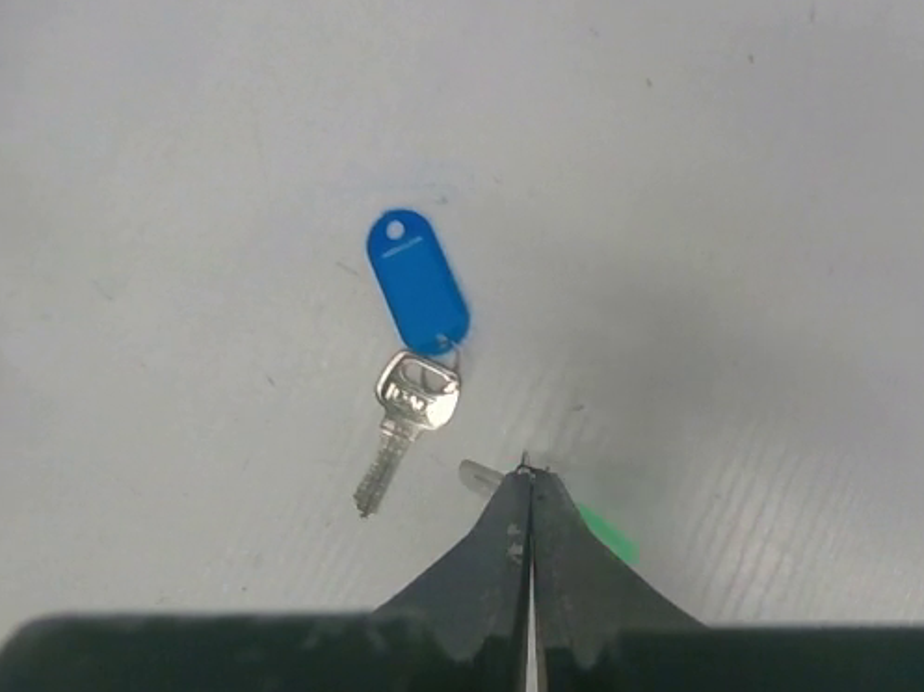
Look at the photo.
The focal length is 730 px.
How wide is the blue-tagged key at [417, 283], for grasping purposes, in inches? 0.9
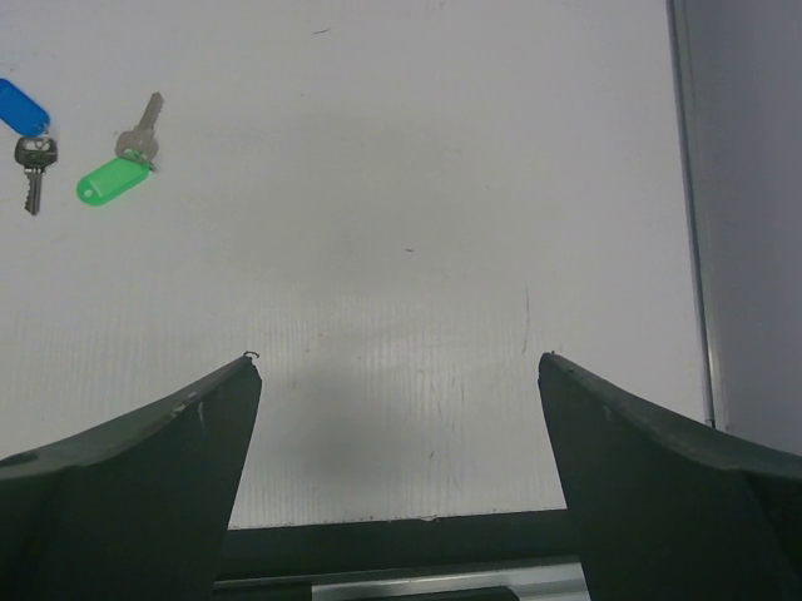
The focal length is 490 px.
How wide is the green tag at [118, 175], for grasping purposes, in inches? 0.9
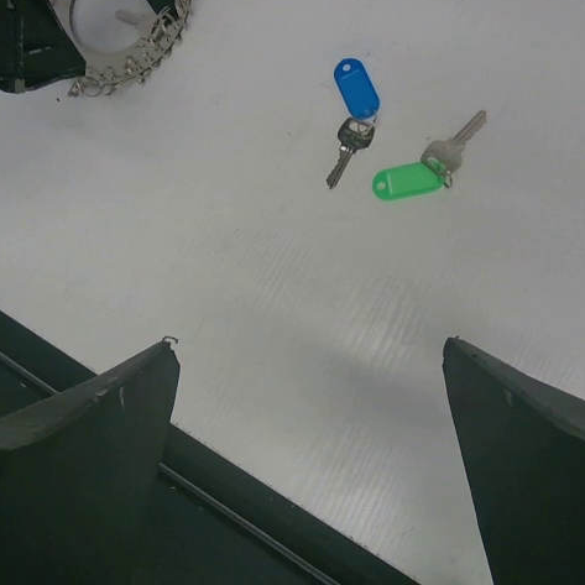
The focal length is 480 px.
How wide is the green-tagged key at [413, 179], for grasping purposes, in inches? 0.8
